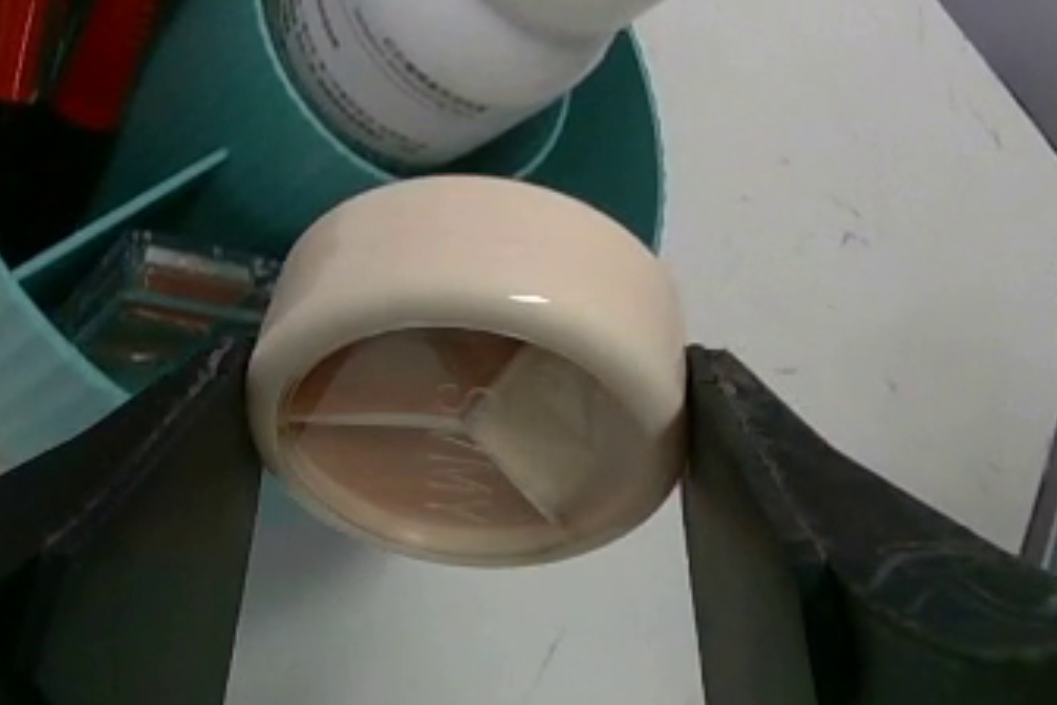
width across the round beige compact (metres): 0.05
